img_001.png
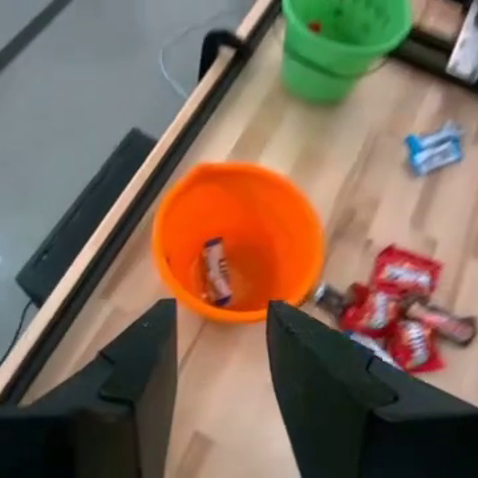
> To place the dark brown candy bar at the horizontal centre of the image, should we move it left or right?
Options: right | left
left
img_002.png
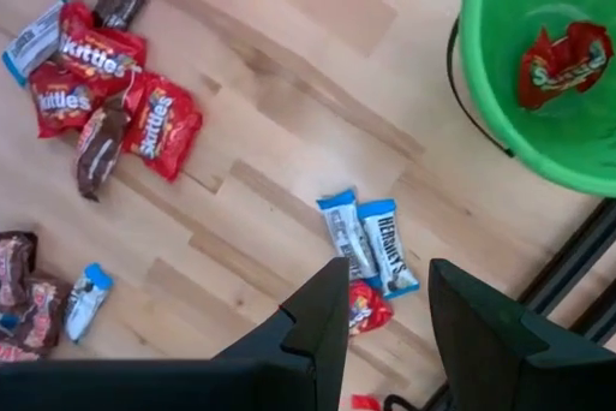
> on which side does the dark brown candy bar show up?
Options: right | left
left
